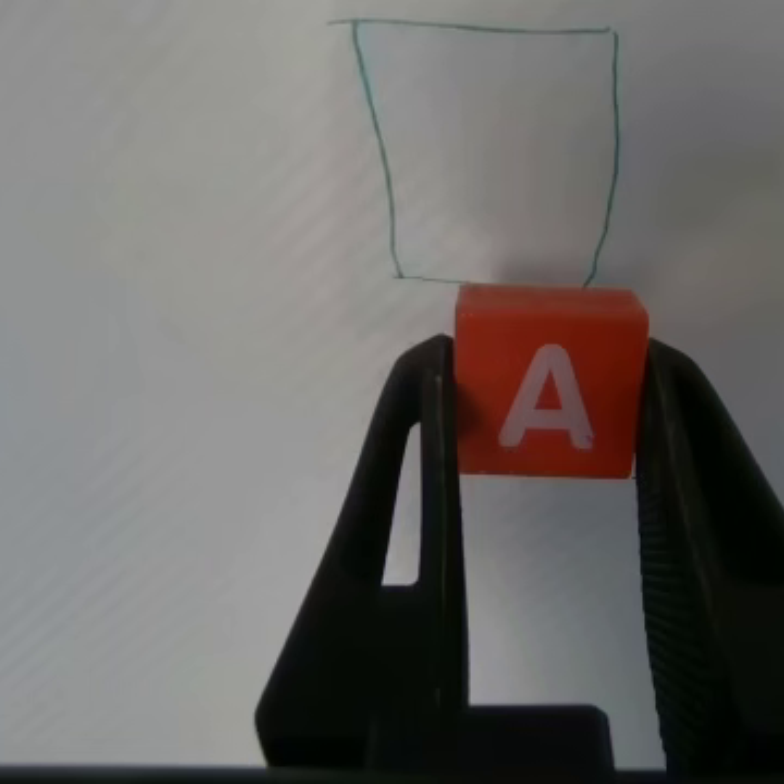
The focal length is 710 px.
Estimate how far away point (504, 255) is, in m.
0.145
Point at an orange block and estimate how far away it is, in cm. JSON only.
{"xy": [547, 340], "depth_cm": 10.8}
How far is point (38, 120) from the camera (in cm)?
13.8
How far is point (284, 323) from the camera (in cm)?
15.3
